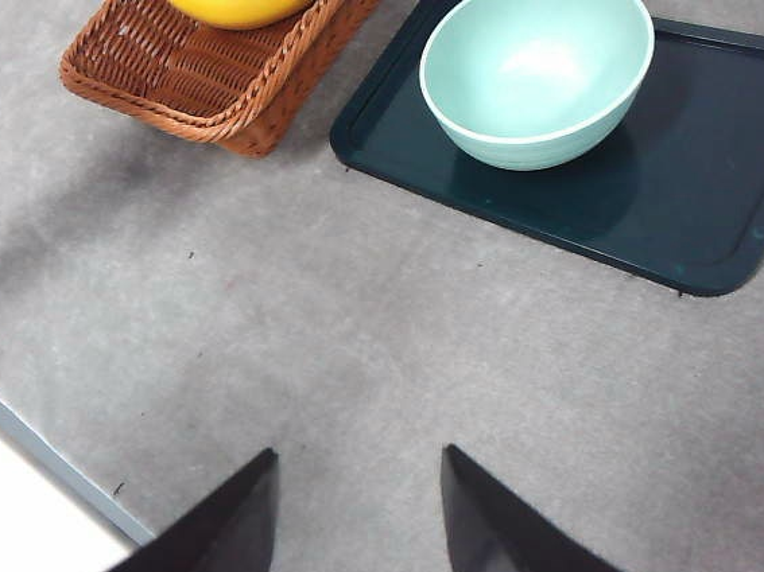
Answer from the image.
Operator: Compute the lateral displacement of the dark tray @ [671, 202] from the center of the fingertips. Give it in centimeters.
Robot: 16.8 to the right
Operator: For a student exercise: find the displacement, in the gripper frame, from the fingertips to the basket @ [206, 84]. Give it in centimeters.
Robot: 11.6 to the left / 7.3 up / 40.2 forward
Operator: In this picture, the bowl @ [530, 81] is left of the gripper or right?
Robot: right
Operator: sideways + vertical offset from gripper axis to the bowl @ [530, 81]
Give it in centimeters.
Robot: 10.7 to the right / 7.4 up
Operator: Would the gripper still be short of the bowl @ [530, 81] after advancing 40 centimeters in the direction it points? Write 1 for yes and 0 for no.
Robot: 0
